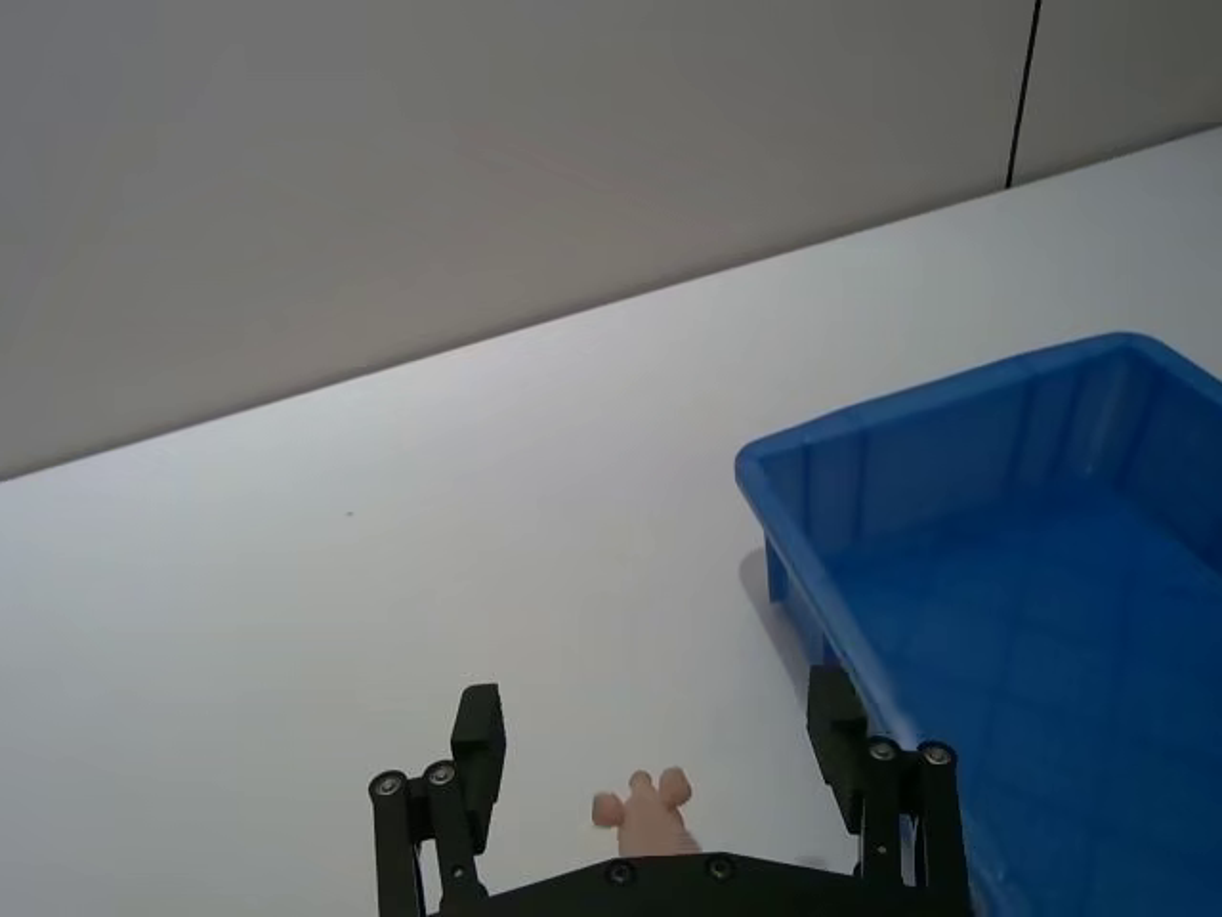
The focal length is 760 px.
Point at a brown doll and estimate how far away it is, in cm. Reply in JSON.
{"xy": [659, 807], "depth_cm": 25.9}
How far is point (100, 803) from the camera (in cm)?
30.0
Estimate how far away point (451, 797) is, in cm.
15.3
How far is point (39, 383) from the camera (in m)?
0.46
